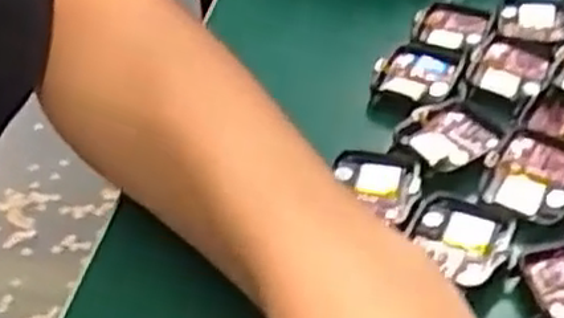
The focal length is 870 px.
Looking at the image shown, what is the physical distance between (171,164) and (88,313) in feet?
0.210

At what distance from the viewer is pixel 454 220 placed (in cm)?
33.0

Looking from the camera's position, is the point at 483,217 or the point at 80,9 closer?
the point at 483,217

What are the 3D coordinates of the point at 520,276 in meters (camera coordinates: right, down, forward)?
(0.086, 0.042, 0.311)

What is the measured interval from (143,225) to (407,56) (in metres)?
0.156

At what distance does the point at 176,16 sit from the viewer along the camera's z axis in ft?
1.179

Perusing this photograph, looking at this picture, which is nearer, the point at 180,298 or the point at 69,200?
the point at 180,298

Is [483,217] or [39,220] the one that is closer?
[483,217]

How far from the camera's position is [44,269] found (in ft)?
4.423

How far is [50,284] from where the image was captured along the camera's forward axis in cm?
132.7

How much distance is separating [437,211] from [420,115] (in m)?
0.057

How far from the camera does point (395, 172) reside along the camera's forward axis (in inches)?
13.98

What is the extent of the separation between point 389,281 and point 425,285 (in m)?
0.011

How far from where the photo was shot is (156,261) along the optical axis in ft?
1.056

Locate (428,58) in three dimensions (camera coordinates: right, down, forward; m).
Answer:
(0.070, -0.048, 0.412)

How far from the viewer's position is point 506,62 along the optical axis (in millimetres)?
410

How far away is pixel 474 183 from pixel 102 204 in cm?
117.7

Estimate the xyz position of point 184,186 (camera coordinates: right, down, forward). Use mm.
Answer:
(-33, 9, 303)

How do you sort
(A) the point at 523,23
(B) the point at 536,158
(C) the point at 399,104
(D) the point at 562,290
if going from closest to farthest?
1. (D) the point at 562,290
2. (B) the point at 536,158
3. (C) the point at 399,104
4. (A) the point at 523,23

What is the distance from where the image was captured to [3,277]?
132.8cm

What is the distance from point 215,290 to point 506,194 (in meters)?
0.124

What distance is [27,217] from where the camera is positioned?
141.9 cm

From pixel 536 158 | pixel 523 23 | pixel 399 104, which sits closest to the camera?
pixel 536 158
